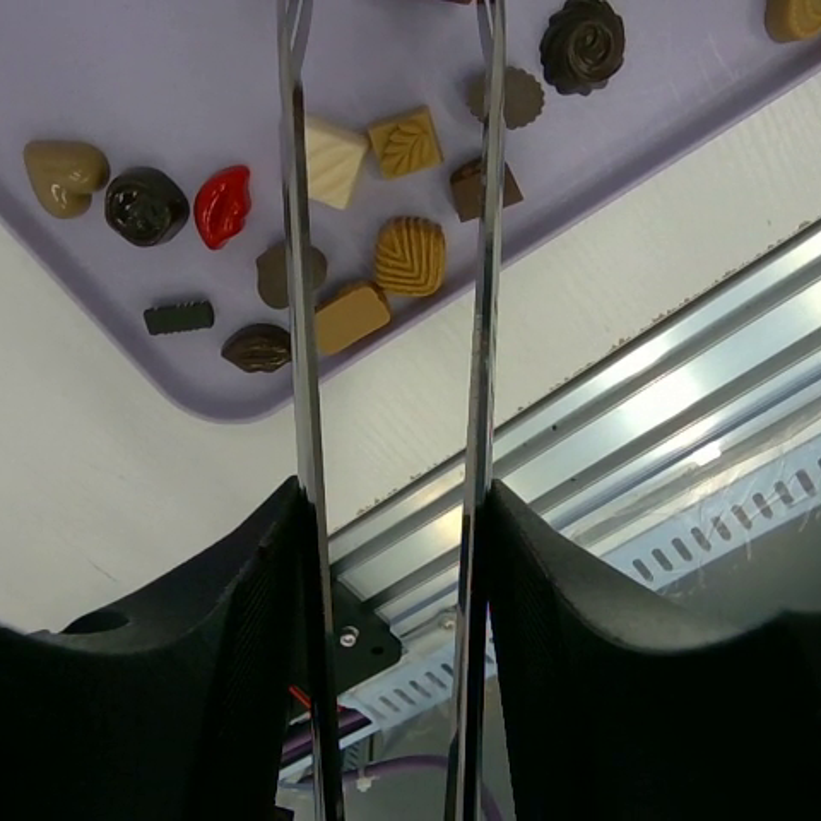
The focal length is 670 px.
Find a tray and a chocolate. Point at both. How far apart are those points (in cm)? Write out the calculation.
Tray: at (165, 84), depth ≈ 23.3 cm
Chocolate: at (584, 38), depth ≈ 21.3 cm
Difference across the image ≈ 14.2 cm
Depth difference = 23.3 - 21.3 = 2.0 cm
Straight-line distance = √(difference across the image² + depth difference²) = √(14.2² + 2.0²) = 14.3 cm
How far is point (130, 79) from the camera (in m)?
0.23
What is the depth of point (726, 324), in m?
0.28
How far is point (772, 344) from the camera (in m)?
0.28
